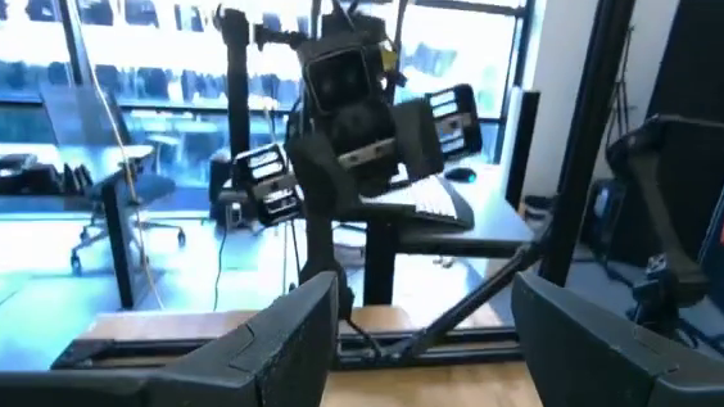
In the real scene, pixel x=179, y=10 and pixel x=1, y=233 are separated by 6.4 ft, point to point.
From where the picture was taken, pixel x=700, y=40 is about 7.7 ft away.
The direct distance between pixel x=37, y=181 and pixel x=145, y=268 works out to 2.7 ft.
